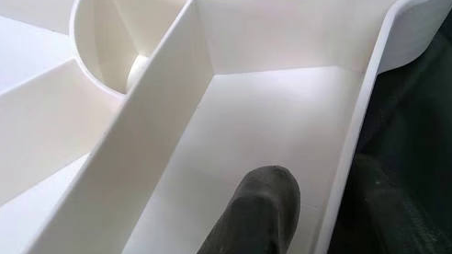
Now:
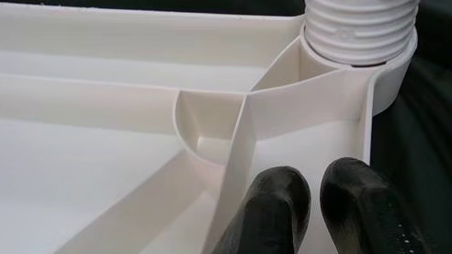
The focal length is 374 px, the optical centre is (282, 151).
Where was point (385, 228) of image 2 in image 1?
on the gripper
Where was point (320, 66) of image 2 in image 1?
out of view
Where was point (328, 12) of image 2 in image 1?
out of view
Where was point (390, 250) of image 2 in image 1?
on the gripper
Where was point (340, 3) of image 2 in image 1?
out of view
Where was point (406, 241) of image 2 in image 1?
on the gripper
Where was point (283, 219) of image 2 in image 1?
on the gripper
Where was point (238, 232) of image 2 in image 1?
on the gripper
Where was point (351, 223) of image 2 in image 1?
on the gripper
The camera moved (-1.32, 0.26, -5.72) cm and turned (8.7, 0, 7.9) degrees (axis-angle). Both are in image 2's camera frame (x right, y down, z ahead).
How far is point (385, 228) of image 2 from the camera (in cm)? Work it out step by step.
Same point in image 1: it moves with the camera, so can't triangulate
Depth ≈ 6.6 cm
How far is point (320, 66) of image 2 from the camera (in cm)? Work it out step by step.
Same point in image 1: out of view, so can't triangulate
Depth ≈ 18.6 cm
